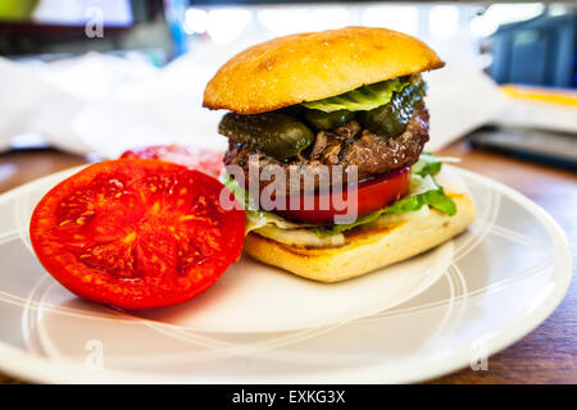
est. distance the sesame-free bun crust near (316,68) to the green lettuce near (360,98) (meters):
0.027
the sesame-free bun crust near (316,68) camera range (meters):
0.270
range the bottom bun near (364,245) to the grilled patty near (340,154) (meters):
0.041
